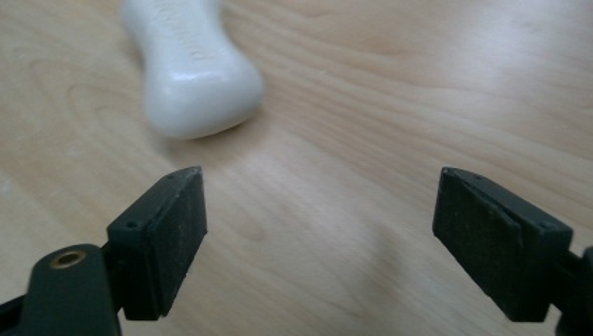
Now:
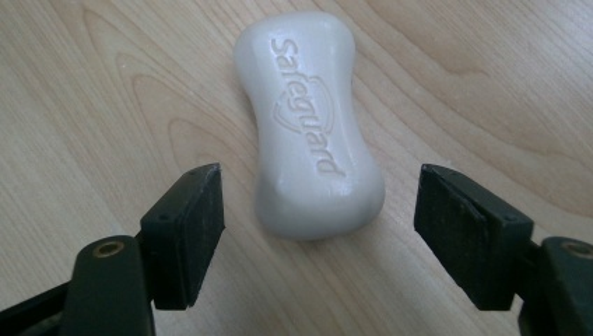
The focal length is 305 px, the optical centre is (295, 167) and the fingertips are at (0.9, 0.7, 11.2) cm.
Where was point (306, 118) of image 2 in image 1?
[177, 28]
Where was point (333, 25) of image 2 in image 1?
out of view
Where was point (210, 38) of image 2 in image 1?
[104, 26]
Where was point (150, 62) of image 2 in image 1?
[48, 50]
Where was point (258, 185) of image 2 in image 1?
[145, 94]
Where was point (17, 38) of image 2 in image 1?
out of view
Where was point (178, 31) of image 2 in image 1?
[74, 26]
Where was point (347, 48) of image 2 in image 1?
out of view
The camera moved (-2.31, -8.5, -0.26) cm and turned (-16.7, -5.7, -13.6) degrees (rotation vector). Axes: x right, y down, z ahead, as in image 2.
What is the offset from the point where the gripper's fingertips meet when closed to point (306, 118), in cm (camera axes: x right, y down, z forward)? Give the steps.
Match in image 1: (177, 28)
Lens distortion: small
With the camera's turn undone = (177, 28) rotated by (16.7, 5.7, 13.6) degrees = (243, -119)
Shift in y = -119 − 118 = -237 px
Pixels from centre = -119 − 167 = -286 px
Depth = (focal length × move down − pixels from centre × move ahead) / shift = (305 × (-8.5) − (-286) × (-0.26)) / (-237) = (-2592.5 − 74.36) / (-237) = -2666.86 / (-237) = 11.3 cm
Right of the camera = (x − centre x) × depth / focal length = (306 − 295) × 11.3 / 305 = 0.4 cm
Down from the camera = (y − centre y) × depth / focal length = (118 − 167) × 11.3 / 305 = -1.8 cm
Offset = (right, down, depth) − fingertips = (0.4, -1.8, 11.3) − (0.9, 0.7, 11.2) = (-0.5, -2.5, 0.1) cm
Between the fingers? no
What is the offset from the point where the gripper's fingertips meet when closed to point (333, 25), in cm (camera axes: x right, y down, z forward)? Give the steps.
Match in image 1: out of view, so can't triangulate
Depth by eye ≈ 12.1 cm
Right of the camera = (x − centre x) × depth / focal length = (333 − 295) × 12.1 / 305 = 1.5 cm
Down from the camera = (y − centre y) × depth / focal length = (25 − 167) × 12.1 / 305 = -5.6 cm
Offset = (right, down, depth) − fingertips = (1.5, -5.6, 12.1) − (0.9, 0.7, 11.2) = (0.6, -6.3, 0.9) cm
Between the fingers? no
